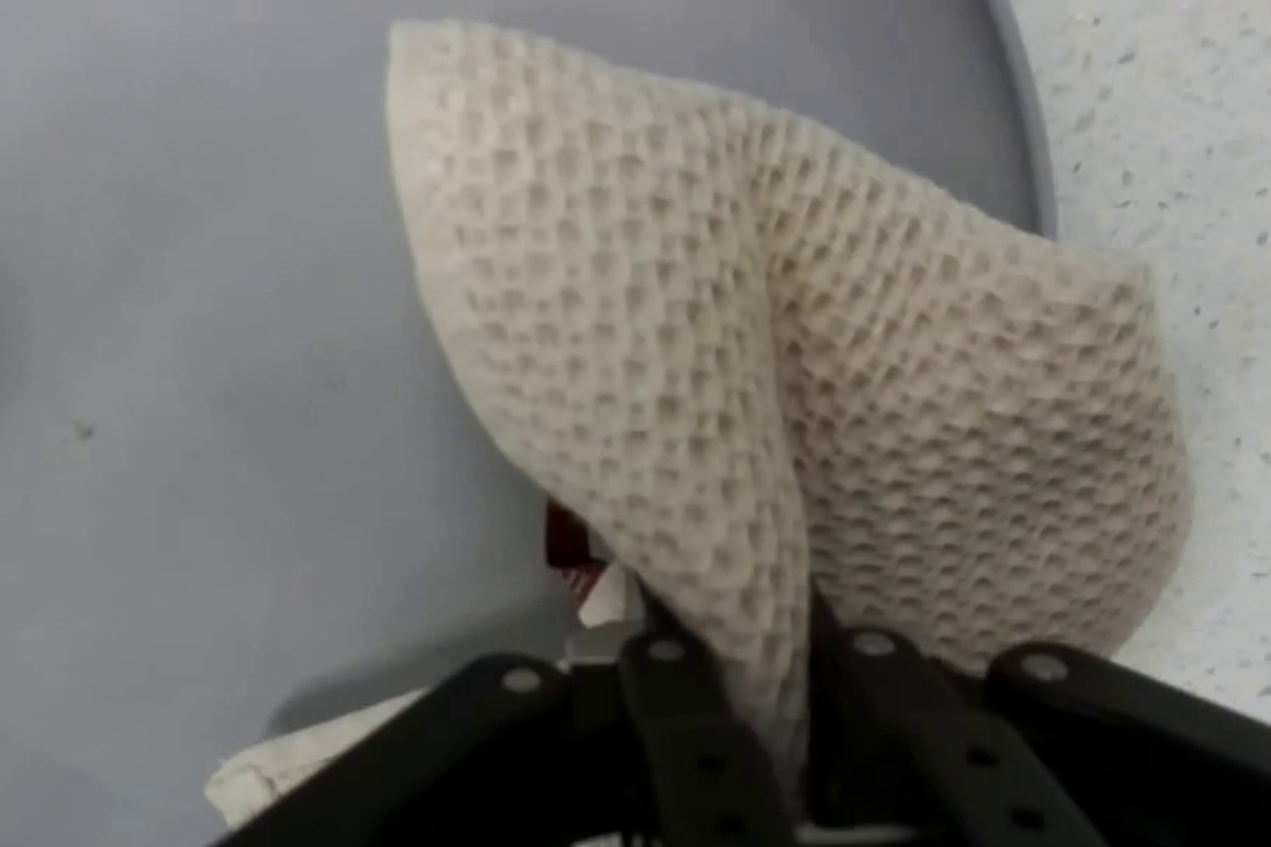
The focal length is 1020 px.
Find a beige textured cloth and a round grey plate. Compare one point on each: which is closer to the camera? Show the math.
Beige textured cloth: at (813, 377), depth ≈ 14.4 cm
Round grey plate: at (76, 510), depth ≈ 19.8 cm
Compare the depths: 14.4 < 19.8
Closer to the camera: beige textured cloth
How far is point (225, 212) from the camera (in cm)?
17.7
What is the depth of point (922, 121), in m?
0.168
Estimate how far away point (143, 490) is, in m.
0.198
